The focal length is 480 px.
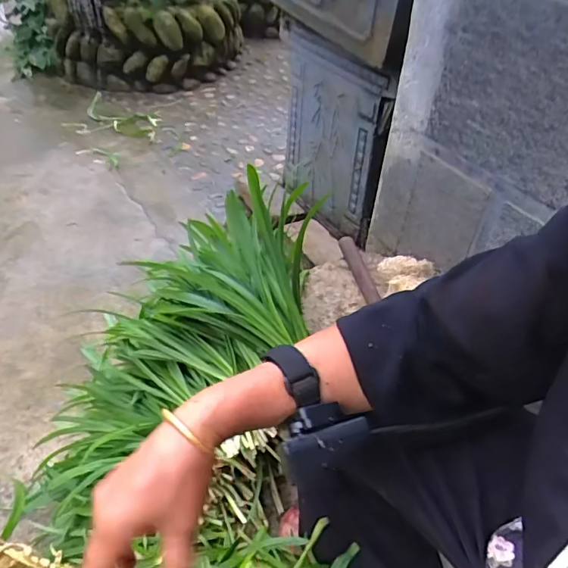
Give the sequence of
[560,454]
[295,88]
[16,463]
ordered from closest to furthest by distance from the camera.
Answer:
[560,454] < [16,463] < [295,88]

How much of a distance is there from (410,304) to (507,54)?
39.5cm

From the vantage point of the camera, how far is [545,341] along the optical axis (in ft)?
0.978

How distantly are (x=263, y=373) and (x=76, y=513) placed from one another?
1.628 ft

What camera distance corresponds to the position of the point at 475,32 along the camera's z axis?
613 millimetres

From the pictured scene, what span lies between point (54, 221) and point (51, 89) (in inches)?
45.39

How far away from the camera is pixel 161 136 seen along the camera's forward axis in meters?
1.903

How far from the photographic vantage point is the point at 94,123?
196.4 cm

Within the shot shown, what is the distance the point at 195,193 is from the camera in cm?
155.6

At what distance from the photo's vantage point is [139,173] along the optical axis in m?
1.648

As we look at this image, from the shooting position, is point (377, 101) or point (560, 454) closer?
point (560, 454)

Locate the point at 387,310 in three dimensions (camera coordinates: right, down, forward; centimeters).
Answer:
(8.4, 2.2, 39.4)

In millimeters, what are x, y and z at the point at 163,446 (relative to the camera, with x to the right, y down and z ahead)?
(-82, 112, 332)

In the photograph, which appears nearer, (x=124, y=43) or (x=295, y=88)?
(x=295, y=88)

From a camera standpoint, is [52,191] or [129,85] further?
[129,85]

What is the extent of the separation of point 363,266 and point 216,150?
120.3cm

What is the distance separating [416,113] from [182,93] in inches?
71.24

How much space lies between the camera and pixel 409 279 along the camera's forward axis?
29.11 inches

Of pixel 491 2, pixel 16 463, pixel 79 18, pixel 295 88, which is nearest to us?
pixel 491 2

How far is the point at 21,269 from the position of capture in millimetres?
1291

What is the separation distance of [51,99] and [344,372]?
7.428 feet

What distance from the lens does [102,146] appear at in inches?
71.35

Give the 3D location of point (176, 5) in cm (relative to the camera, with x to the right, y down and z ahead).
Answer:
(-48.8, -125.7, 218.3)
